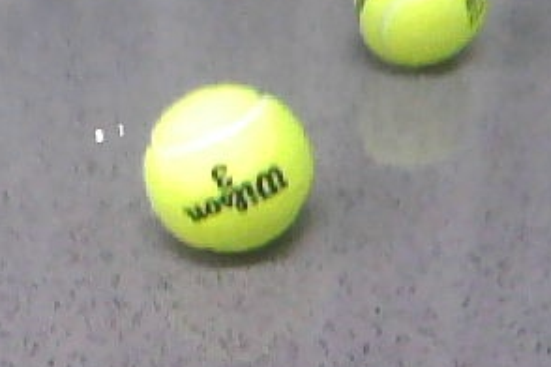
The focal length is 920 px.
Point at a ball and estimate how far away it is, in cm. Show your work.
Location: (229, 163)
Endpoints: (145, 168), (312, 168)
Apparent size = 312 - 145 = 167 px
Physical size ≈ 6.5 cm
Distance = focal length · physical size / apparent size = 920 · 6.5 / 167 = 35.8 cm
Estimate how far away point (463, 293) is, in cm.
35.0
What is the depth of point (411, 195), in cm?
40.3
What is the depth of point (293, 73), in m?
0.50
